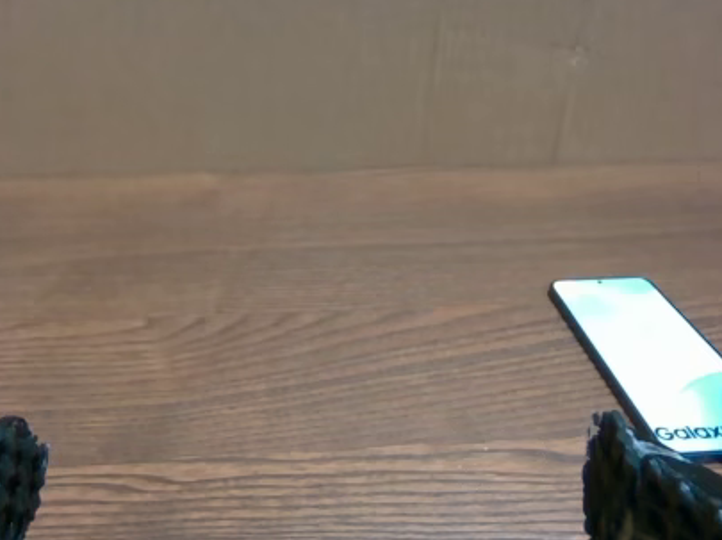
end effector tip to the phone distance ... 31.3 cm
